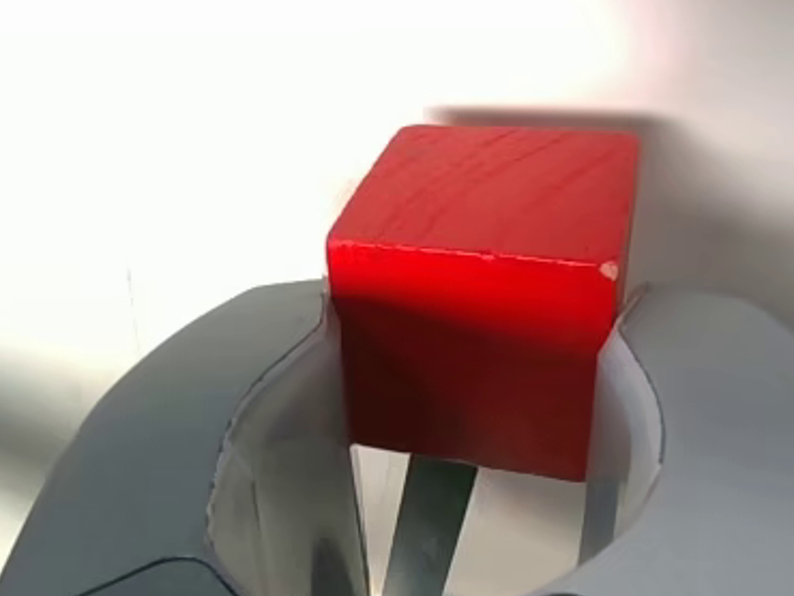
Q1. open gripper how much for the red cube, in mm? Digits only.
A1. 37

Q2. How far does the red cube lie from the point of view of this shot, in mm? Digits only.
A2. 105

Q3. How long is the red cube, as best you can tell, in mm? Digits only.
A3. 52

